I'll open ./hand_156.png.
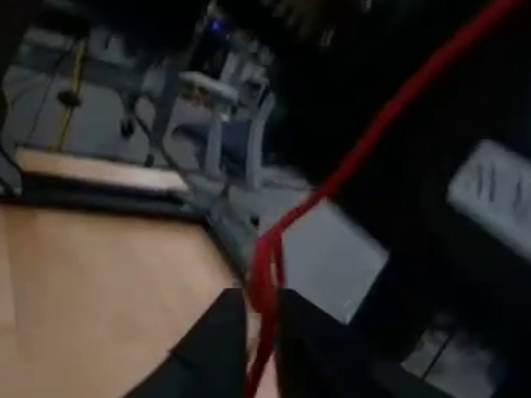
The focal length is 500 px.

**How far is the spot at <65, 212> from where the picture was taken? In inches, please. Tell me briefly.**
Maybe 26.3 in.

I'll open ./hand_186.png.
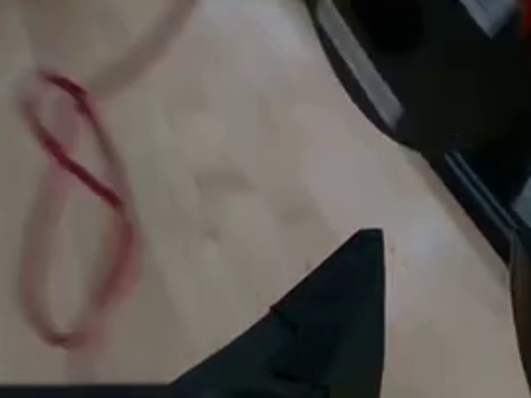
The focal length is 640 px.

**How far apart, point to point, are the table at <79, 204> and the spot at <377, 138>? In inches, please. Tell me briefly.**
Around 10.4 in.

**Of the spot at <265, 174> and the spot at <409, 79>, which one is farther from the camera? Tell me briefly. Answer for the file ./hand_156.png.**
Farther: the spot at <265, 174>

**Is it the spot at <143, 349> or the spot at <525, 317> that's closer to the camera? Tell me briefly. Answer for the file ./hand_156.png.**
It's the spot at <525, 317>.

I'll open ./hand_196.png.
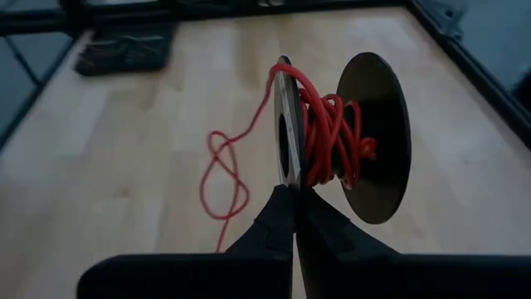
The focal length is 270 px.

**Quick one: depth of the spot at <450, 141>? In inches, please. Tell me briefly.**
Looks like 14.3 in.

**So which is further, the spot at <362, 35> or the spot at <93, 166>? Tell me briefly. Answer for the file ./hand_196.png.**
The spot at <362, 35> is farther.

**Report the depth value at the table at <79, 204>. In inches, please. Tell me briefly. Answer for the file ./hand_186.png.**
Roughly 17.7 in.

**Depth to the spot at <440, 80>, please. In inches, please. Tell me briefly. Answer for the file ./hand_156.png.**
Close to 3.9 in.

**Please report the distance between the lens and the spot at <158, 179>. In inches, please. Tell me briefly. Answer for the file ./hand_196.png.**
Close to 13.4 in.

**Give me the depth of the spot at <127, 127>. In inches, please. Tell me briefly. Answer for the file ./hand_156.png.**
Somewhere near 124.7 in.

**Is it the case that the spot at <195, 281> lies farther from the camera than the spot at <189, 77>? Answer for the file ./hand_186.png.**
no

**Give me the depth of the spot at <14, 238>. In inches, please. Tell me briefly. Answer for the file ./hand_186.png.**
The camera is 16.6 in from the spot at <14, 238>.

